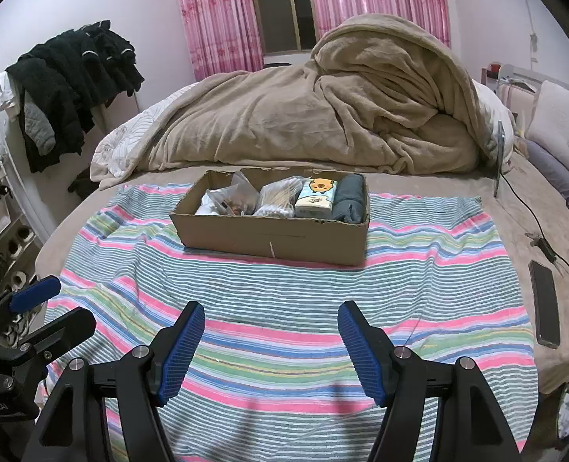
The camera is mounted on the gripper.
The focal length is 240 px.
How far into the scene is the striped sheet at (275,297), counting from the camera?
(A) 22 in
(B) 10 in
Answer: (B)
Compute the depth of the tan blanket at (314,122) in camera coordinates.
(A) 13 in
(B) 20 in
Answer: (B)
Please tell me the depth of the spot at pixel (460,322) as seen from the camera.
(A) 2 in
(B) 15 in
(C) 8 in
(D) 4 in
Answer: (C)
Along the viewing direction, how far away is the spot at pixel (176,423)?
(A) 6 in
(B) 13 in
Answer: (A)
